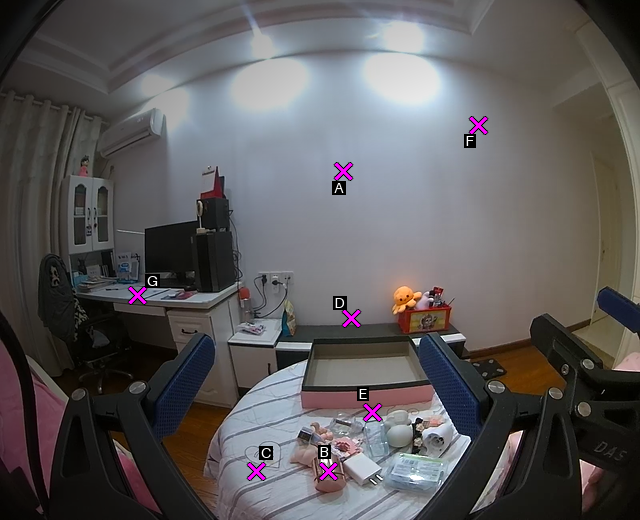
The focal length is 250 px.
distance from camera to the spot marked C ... 0.27 m
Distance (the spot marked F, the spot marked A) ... 1.19 m
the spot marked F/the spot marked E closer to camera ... The spot marked E
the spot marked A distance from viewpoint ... 1.52 m
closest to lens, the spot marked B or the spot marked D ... The spot marked B
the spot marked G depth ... 1.32 m
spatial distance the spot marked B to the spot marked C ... 0.12 m
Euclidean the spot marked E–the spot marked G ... 1.57 m
